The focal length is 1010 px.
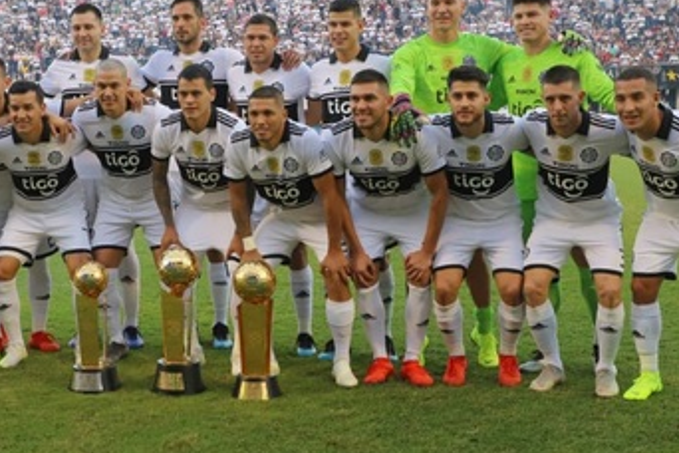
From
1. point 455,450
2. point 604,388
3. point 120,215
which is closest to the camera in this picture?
point 455,450

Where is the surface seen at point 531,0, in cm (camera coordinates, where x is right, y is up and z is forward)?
(116, 137, 624)

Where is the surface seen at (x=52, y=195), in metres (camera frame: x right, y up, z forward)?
(-1.89, 0.20, 6.51)

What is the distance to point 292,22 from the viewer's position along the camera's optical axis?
43.9m

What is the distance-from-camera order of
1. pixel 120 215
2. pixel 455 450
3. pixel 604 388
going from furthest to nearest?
1. pixel 120 215
2. pixel 604 388
3. pixel 455 450

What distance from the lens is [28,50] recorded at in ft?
140

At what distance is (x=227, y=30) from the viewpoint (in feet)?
143

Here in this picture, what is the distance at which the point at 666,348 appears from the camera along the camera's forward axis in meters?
6.66

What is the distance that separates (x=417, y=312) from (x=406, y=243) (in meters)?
0.45

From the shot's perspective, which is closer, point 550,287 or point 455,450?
point 455,450

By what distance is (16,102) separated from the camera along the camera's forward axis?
19.9 ft

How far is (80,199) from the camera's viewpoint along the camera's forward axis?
6.66m

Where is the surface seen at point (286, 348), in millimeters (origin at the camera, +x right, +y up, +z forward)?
(-355, -820, 6760)

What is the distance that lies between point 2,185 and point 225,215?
166 centimetres

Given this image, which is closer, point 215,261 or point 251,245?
point 251,245

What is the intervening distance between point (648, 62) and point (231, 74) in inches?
1367

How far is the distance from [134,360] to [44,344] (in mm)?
741

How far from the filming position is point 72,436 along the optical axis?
4744mm

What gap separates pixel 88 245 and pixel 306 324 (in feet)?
5.04

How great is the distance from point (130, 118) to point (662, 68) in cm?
3018

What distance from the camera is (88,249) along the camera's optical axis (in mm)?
6429

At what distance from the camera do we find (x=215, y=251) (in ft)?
21.3
